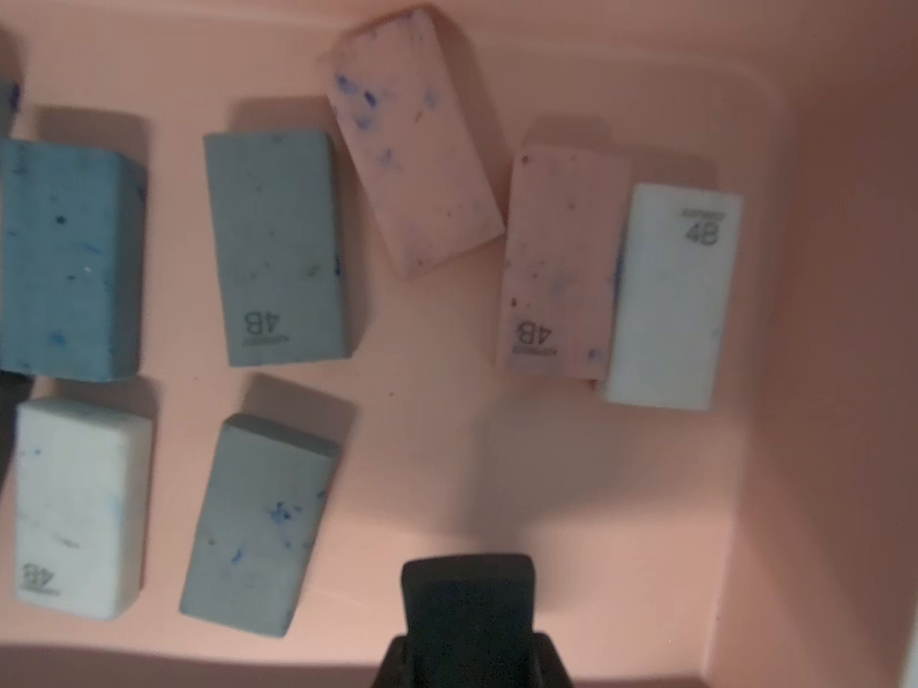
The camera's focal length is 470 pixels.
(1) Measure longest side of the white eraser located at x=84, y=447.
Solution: 4.6 centimetres
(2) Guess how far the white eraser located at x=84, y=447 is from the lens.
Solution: 10.2 centimetres
